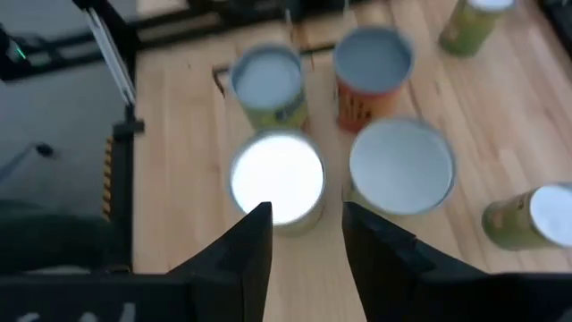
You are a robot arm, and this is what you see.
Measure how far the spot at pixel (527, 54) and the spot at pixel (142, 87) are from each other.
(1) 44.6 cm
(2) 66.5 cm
(2)
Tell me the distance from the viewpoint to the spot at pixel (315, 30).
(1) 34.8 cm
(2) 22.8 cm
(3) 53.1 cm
(3)
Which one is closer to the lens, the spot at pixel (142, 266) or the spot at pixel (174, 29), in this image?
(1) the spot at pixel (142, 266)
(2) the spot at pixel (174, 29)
(1)
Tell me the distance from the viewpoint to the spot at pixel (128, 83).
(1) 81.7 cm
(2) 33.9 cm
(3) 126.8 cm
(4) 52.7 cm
(4)
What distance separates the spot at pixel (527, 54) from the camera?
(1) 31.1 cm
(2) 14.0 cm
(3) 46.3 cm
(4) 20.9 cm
(3)
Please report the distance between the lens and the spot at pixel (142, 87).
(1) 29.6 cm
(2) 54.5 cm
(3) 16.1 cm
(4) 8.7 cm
(2)
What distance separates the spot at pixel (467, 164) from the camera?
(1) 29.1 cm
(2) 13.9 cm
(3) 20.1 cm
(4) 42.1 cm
(4)
